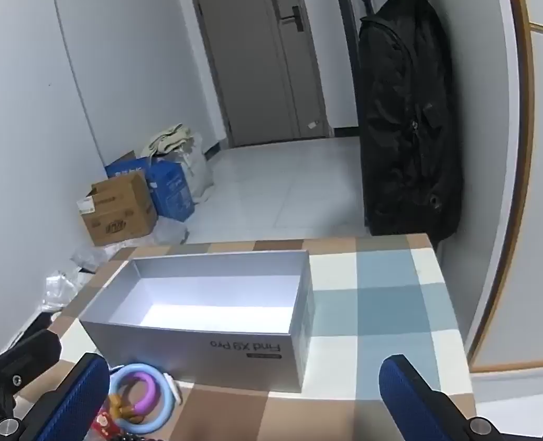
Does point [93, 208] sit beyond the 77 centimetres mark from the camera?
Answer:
Yes.
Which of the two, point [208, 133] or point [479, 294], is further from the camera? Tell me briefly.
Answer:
Point [208, 133], it's more distant.
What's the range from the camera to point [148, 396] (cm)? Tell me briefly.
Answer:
Around 20.3 centimetres.
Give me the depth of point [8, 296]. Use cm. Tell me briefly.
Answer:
The depth is 80.2 centimetres.
